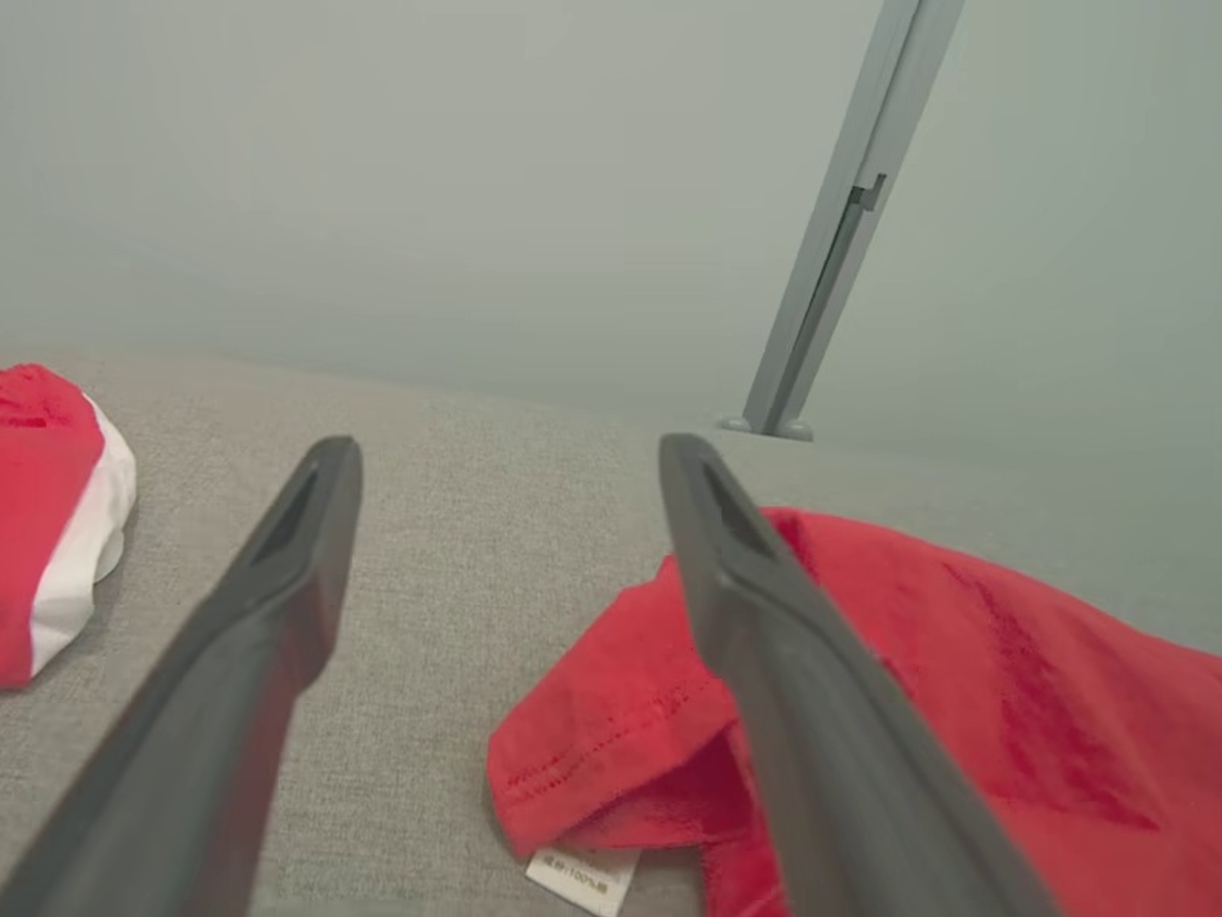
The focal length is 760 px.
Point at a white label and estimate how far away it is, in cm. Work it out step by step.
Pixel: (590, 876)
Edge pixels: (538, 852), (626, 888)
Size in pixels = √((626 − 538)² + (888 − 852)²) = 95 px
True size ≈ 2.5 cm
Depth = focal length × true size / size in pixels = 760 × 2.5 / 95 = 20.0 cm
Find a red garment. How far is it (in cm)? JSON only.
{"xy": [1211, 796], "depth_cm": 20.5}
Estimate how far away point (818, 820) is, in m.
0.060
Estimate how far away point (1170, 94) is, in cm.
65.5
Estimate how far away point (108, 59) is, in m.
0.613
